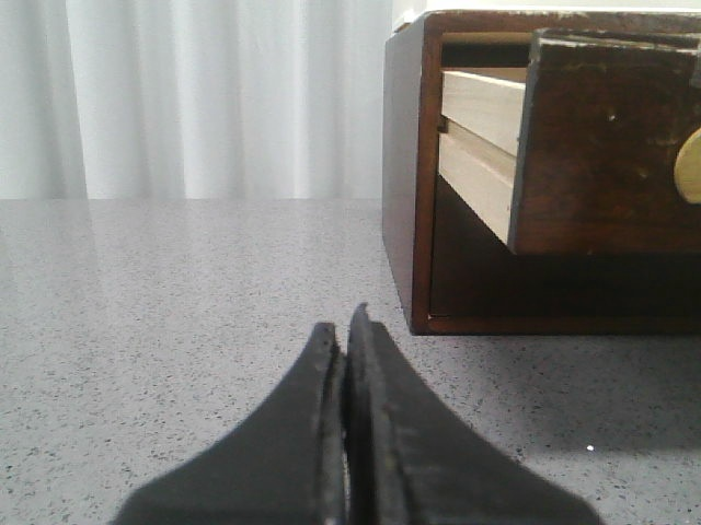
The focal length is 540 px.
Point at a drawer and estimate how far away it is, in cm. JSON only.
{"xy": [571, 150], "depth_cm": 19.1}
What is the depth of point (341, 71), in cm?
73.7
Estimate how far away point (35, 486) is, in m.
0.238
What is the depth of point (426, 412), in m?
0.081
